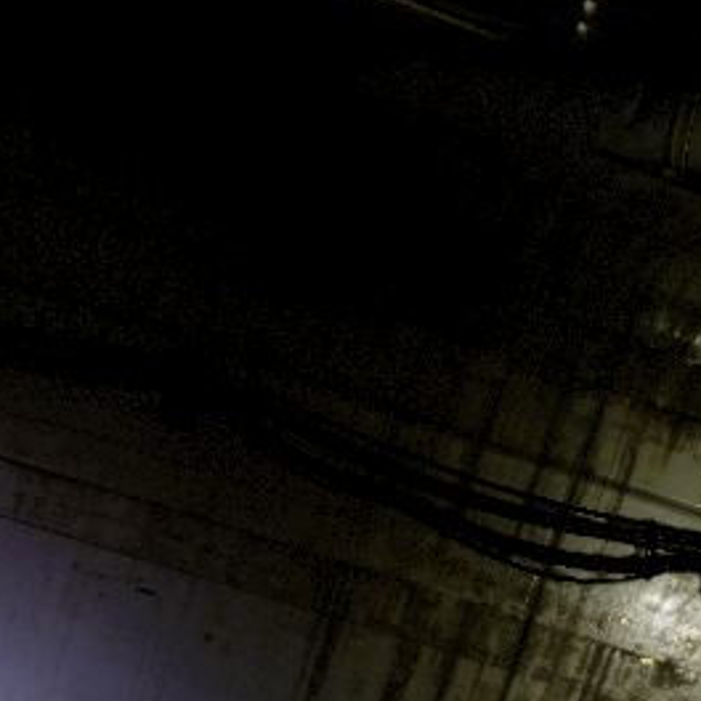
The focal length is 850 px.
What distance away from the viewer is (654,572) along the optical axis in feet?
13.9

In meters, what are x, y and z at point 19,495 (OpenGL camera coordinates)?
(-1.63, -0.77, -4.32)

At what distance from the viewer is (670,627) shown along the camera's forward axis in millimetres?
4274

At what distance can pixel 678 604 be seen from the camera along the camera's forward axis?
4286 mm

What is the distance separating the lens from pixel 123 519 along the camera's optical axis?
431 cm

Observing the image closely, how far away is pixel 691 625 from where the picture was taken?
14.0ft

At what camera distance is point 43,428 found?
14.3 ft

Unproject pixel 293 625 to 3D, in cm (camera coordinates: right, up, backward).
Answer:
(-29, -145, -426)

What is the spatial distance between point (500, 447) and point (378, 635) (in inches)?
46.4

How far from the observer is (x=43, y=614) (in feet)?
14.0

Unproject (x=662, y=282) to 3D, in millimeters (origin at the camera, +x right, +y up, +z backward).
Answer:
(1588, 302, -4295)

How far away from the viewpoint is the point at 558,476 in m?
4.34

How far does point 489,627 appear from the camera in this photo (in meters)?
4.27
